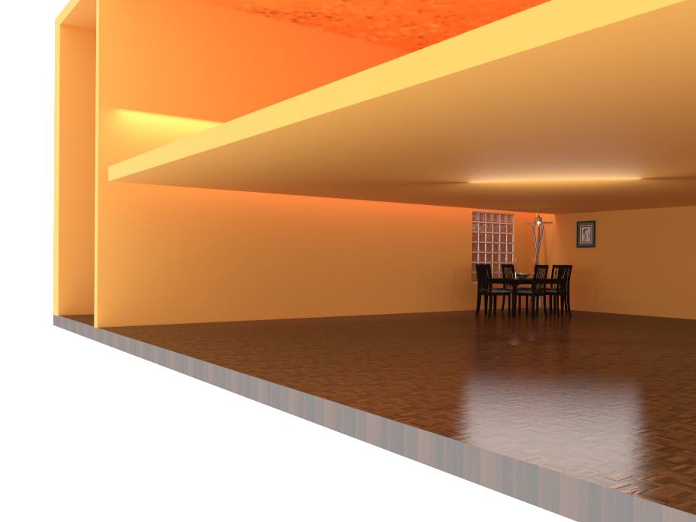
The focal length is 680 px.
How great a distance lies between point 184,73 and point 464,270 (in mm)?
5669

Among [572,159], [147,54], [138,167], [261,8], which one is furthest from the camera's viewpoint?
[261,8]

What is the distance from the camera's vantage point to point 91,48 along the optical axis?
9934 mm

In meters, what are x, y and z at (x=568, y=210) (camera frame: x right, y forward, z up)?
(3.71, 11.46, 0.85)

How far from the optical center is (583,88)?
136 inches

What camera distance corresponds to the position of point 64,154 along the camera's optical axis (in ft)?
31.9

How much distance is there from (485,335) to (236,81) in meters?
4.69

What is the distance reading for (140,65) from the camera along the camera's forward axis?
8.33 m

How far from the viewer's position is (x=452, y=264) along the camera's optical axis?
11459mm

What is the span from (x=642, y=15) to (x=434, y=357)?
12.6 feet

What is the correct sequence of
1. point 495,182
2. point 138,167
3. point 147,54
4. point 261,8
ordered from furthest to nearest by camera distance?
point 261,8
point 147,54
point 495,182
point 138,167

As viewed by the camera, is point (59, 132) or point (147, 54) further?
point (59, 132)

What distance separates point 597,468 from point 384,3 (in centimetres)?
743

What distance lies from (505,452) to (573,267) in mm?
9667

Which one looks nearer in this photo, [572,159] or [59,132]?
[572,159]

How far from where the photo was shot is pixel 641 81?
3.31 meters

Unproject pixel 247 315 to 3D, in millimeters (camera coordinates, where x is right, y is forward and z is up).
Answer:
(-1376, 9212, -751)

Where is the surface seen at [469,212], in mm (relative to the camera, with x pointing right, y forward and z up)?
(2099, 11690, 839)

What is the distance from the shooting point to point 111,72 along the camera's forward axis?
813 centimetres

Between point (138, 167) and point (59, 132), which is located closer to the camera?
point (138, 167)

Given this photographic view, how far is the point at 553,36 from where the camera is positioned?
8.95ft

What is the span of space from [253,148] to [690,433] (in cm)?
360

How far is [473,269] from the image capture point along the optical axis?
1176 cm
